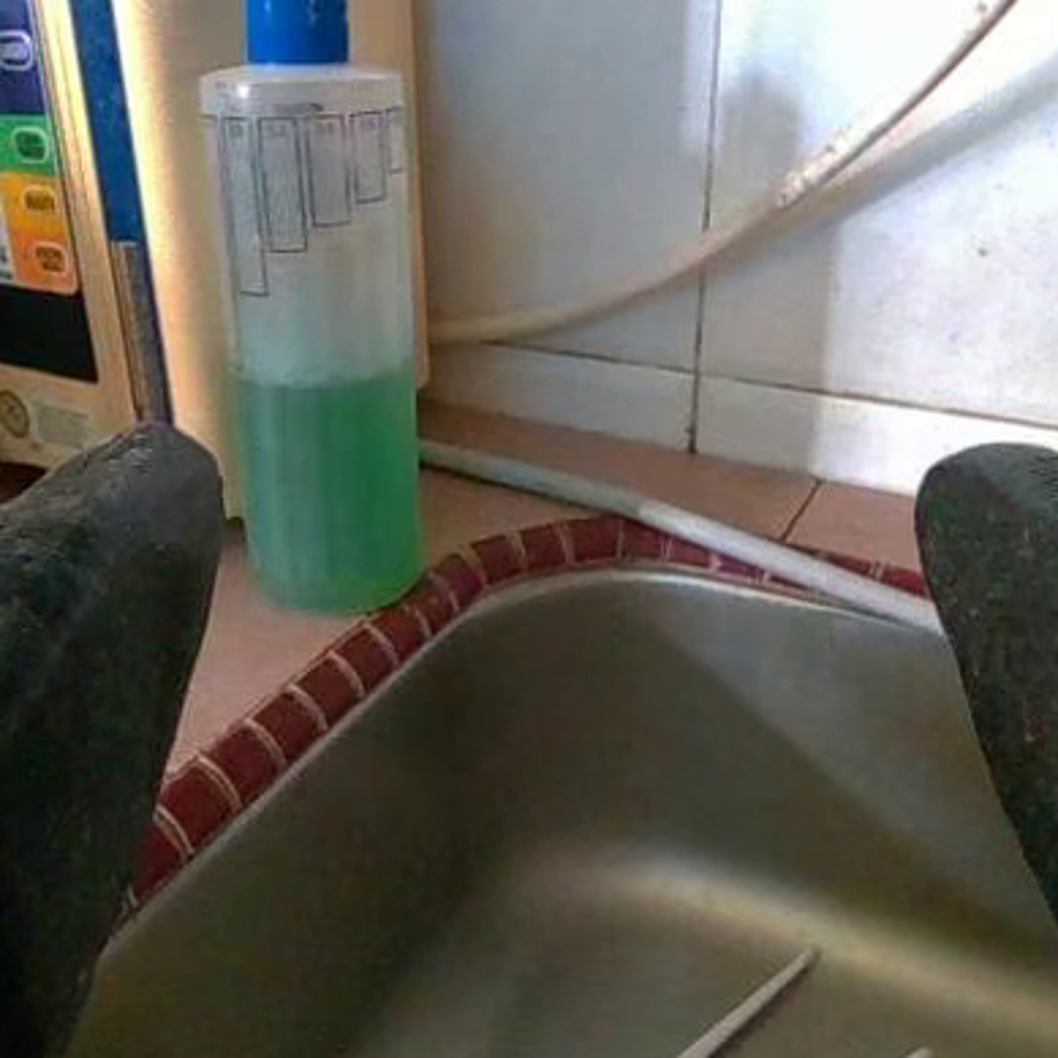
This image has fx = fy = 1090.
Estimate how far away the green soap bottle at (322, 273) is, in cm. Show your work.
Real size ≈ 5.8 cm
Edges: (221, 283), (411, 266)
Size in pixels = √((411 - 221)² + (283 - 266)²) = 191 px
Depth = focal length · real size / size in pixels = 1090 · 5.8 / 191 = 33.1 cm
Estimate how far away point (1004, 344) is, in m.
0.406
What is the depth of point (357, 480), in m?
0.350
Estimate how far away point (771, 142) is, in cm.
42.5
